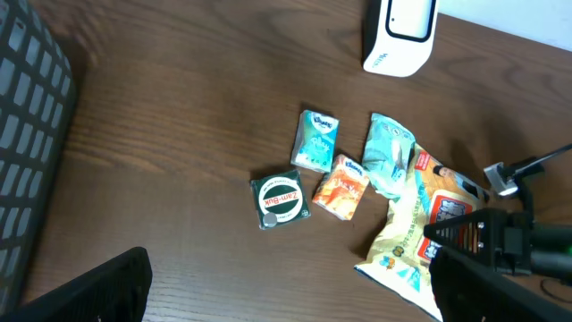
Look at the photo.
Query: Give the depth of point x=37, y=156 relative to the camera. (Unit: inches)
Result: 10.7 inches
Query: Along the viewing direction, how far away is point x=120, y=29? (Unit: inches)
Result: 15.0 inches
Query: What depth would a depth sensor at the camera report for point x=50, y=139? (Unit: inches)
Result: 11.6 inches
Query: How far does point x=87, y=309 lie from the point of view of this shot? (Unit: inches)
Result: 2.8 inches
